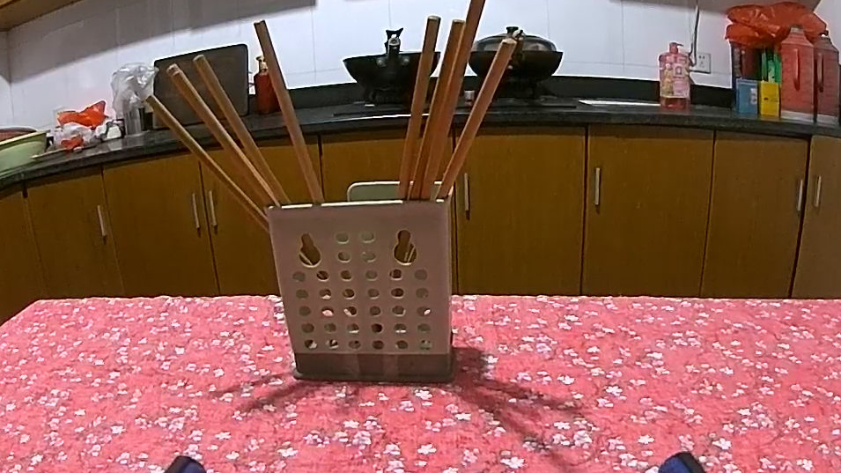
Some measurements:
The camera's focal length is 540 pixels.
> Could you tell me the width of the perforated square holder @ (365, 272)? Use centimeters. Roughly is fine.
Something like 13 centimeters.
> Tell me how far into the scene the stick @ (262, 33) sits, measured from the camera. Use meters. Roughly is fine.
Approximately 0.29 meters.
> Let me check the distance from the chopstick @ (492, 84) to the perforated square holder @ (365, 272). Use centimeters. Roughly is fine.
Close to 16 centimeters.
